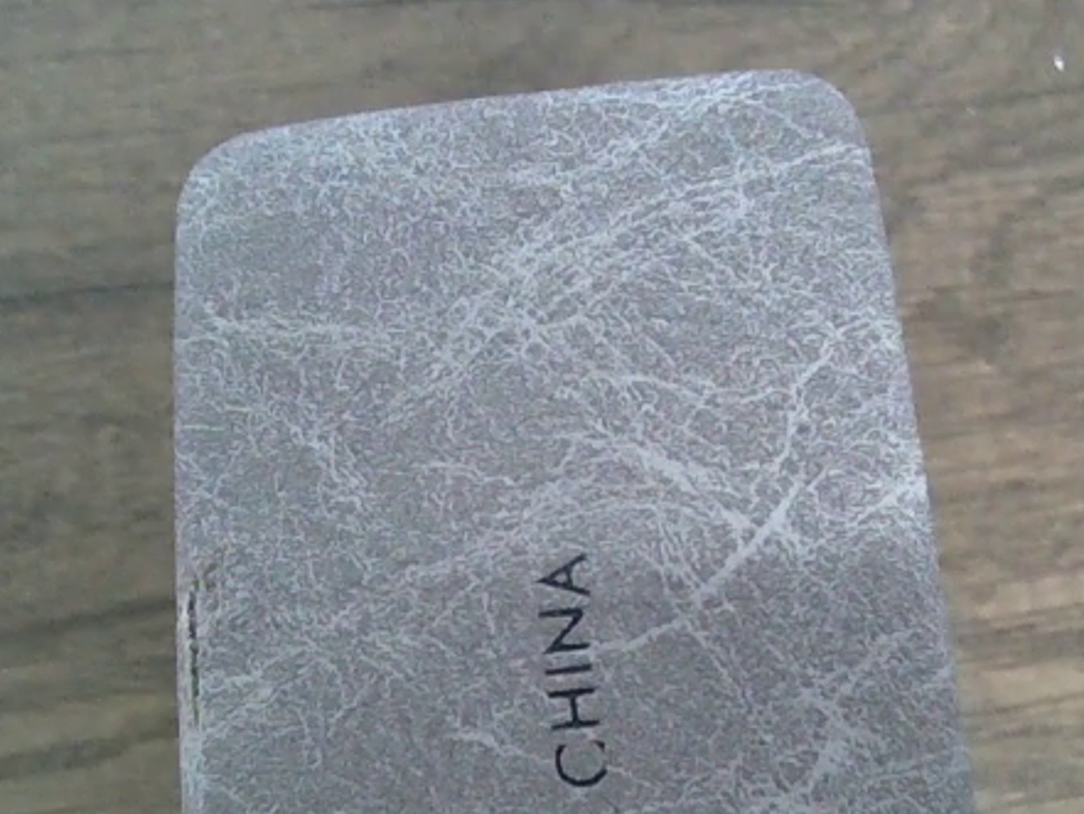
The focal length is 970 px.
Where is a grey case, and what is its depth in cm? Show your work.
Position in the image: (578, 778)
Edge pixels: (180, 610), (939, 589)
Apparent size = sqrt((939 - 180)^2 + (610 - 589)^2) = 759 px
Real size ≈ 6.3 cm
Distance from the camera = focal length * real size / apparent size = 970 * 6.3 / 759 = 8.1 cm
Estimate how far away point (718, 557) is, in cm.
8.0
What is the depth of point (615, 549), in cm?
8.0
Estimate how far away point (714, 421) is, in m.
0.082
